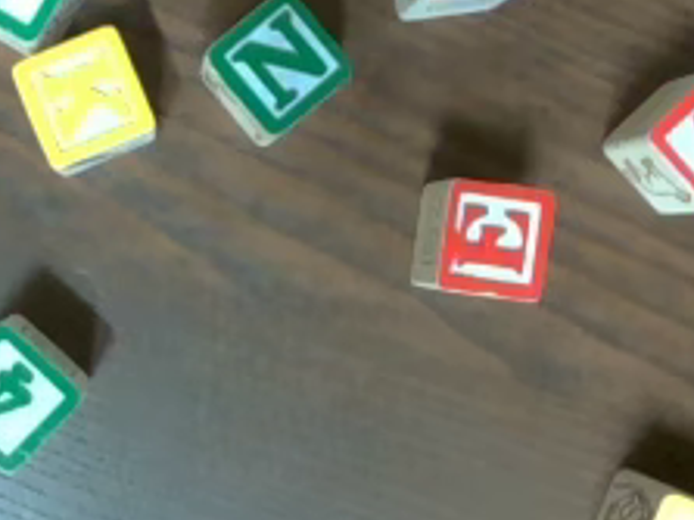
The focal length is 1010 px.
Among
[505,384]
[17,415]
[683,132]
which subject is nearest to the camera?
[17,415]

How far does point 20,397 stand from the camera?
25.7cm

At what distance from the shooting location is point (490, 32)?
1.019ft

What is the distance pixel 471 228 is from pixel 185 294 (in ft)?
0.275

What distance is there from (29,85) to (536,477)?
0.613 feet

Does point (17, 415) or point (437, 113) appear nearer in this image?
point (17, 415)

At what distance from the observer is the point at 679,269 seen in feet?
1.058

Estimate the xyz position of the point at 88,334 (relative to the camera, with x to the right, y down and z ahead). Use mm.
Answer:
(-76, 22, 289)

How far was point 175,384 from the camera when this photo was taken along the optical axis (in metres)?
0.295

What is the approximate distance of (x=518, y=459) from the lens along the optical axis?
0.314 metres

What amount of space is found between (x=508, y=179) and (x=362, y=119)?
0.155 feet

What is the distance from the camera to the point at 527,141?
1.027 ft

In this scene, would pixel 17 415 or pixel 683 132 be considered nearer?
pixel 17 415

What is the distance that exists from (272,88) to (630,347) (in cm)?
13.6

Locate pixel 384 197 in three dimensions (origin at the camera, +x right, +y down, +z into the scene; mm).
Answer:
(10, -19, 305)

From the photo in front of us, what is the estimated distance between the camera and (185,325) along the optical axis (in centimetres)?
29.5

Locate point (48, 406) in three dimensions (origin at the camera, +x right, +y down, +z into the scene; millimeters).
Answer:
(-79, 38, 258)

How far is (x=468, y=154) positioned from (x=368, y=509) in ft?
0.359

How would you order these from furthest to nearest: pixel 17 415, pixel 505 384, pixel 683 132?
pixel 505 384, pixel 683 132, pixel 17 415

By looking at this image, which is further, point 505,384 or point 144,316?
point 505,384

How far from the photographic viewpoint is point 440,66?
30.8 cm

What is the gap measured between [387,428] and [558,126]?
10.4 centimetres

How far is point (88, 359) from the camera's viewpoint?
290 mm
